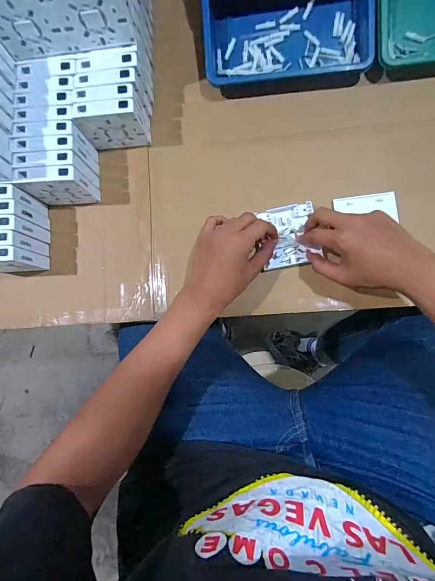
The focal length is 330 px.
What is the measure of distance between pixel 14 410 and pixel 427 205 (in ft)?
4.756

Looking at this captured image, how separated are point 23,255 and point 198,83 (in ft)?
1.232

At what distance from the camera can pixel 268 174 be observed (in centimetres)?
53.0

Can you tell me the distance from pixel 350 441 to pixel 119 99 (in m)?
0.533

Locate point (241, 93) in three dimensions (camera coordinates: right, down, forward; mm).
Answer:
(37, -308, 524)

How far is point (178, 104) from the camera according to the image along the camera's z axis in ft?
1.732

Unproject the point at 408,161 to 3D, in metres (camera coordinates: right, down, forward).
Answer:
(0.268, -0.180, 0.468)

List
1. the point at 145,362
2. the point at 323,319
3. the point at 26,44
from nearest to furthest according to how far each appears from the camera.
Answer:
the point at 145,362 < the point at 26,44 < the point at 323,319

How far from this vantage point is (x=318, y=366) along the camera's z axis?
0.912 metres

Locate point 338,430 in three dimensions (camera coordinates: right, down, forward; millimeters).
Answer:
(152, 175, 420)

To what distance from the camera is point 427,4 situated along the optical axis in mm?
477

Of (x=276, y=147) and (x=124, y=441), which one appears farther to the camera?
(x=276, y=147)

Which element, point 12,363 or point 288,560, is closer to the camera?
point 288,560

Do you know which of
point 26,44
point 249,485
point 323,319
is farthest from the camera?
point 323,319

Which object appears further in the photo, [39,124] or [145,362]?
[39,124]

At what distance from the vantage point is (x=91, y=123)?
0.478 meters

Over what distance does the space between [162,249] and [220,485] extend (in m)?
0.330

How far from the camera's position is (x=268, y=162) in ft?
1.731

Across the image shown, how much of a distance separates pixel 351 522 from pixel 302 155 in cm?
47.2

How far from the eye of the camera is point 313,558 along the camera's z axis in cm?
26.7

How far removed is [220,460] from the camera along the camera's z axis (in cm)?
39.3

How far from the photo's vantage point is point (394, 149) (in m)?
0.475
